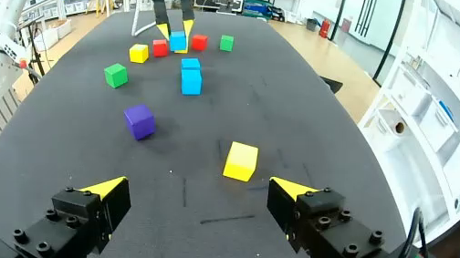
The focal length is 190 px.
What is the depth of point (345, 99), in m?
1.766
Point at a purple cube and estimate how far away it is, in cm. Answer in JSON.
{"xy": [140, 118], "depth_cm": 22.3}
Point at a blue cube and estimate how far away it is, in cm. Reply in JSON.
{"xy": [191, 76], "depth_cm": 30.6}
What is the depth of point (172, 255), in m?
0.140
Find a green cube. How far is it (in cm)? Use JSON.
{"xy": [115, 74], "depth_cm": 29.7}
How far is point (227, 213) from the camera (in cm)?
17.9
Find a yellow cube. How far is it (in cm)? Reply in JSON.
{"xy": [241, 160], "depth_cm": 19.4}
